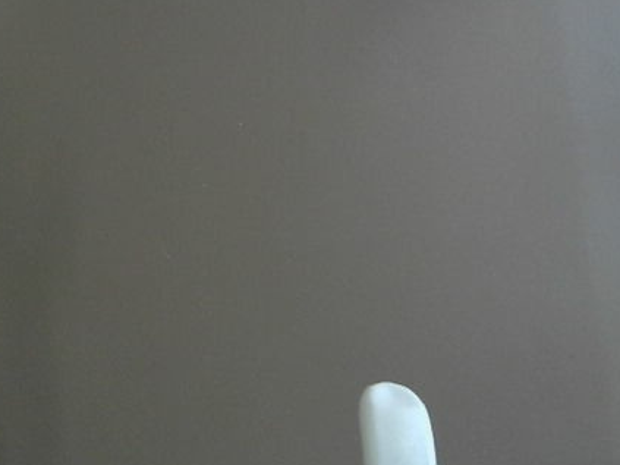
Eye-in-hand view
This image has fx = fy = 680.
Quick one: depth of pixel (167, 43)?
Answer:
330 millimetres
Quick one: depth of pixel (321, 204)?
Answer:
337 millimetres
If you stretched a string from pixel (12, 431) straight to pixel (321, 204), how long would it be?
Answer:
164 millimetres
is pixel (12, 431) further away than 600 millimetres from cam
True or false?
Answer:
false
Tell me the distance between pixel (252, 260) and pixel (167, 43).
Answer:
113 millimetres
